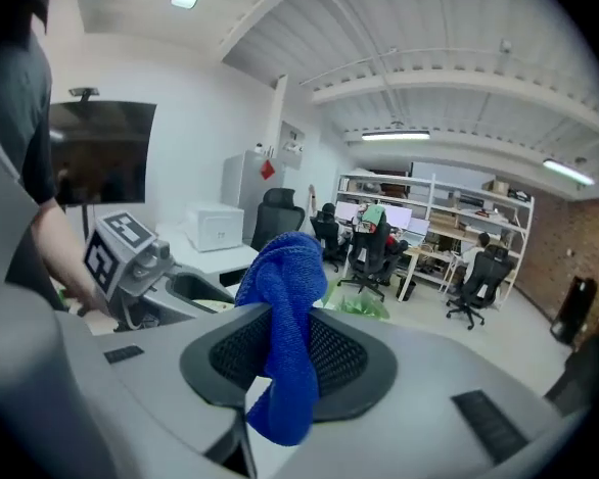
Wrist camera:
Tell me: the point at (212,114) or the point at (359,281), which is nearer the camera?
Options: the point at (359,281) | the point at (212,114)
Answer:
the point at (212,114)
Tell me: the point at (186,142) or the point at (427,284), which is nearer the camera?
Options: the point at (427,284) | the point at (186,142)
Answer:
the point at (186,142)
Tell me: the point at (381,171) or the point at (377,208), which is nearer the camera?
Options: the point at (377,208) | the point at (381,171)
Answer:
the point at (377,208)
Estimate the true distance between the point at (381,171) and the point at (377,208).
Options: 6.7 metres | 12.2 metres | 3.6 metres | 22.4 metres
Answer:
3.6 metres
